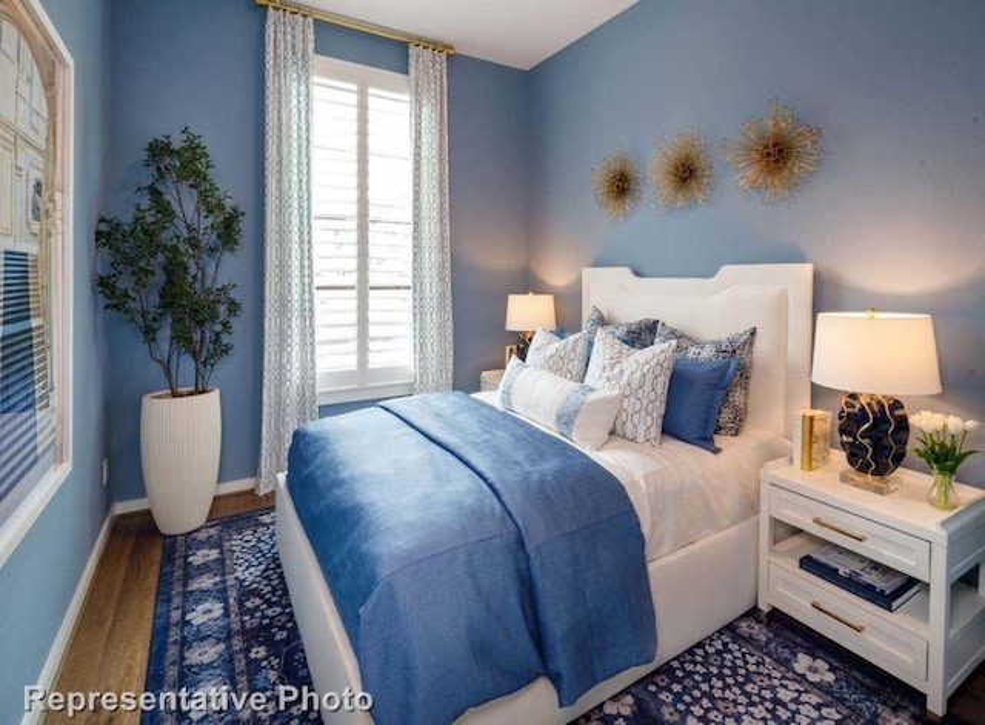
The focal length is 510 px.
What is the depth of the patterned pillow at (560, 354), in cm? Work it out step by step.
Edges: (526, 358), (587, 358)
Physical size ~ 33.1 cm
Size in the image = 587 - 526 = 61 px
Distance from the camera = focal length * physical size / size in the image = 510 * 33.1 / 61 = 276.7 cm
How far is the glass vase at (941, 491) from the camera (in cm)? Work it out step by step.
Edges: (944, 473), (944, 511)
Physical size ~ 12.6 cm
Size in the image = 511 - 473 = 38 px
Distance from the camera = focal length * physical size / size in the image = 510 * 12.6 / 38 = 169.1 cm
